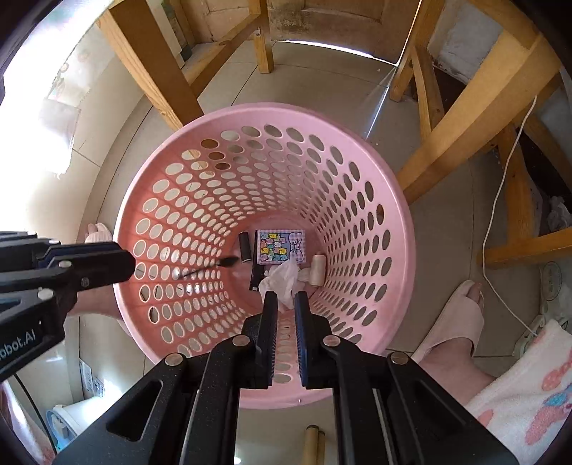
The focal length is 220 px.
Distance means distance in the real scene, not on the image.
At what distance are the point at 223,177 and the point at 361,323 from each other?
0.213 m

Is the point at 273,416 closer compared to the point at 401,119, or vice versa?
the point at 273,416

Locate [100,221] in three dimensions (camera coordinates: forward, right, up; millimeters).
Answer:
(393, -454, 48)

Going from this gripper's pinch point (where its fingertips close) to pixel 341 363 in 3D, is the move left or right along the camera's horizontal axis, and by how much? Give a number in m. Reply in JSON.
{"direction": "right", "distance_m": 0.018}

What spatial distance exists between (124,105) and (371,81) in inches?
25.46

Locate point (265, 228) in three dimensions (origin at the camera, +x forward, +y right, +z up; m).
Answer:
(0.364, -0.033, 0.021)

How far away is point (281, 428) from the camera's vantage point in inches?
12.21

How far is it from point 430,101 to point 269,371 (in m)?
0.331

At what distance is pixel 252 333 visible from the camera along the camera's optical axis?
0.090 meters

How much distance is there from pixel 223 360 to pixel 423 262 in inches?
15.20

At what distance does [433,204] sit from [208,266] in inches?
16.58

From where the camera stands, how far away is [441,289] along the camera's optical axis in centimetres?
33.0

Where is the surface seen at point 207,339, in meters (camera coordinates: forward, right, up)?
(0.196, -0.079, -0.099)

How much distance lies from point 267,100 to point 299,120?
0.348 m

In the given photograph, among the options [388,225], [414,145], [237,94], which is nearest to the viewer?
[388,225]

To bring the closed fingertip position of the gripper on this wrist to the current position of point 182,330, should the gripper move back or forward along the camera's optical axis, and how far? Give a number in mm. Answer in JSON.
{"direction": "forward", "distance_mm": 51}

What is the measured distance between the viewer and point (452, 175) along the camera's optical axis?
367mm

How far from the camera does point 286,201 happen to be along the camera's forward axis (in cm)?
32.2

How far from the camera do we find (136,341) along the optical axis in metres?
0.131

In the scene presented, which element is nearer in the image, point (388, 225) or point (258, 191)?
point (388, 225)

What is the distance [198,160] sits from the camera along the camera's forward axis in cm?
20.2

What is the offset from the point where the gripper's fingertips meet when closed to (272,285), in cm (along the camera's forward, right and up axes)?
(20.2, -2.1, -3.2)

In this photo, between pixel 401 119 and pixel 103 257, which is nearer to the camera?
pixel 103 257

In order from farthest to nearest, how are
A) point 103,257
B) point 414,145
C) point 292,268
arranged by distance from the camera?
point 414,145 → point 292,268 → point 103,257

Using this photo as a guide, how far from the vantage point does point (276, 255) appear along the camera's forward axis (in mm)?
332

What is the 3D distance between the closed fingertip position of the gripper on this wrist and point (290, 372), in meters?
0.075

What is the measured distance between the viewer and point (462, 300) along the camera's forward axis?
0.297 metres
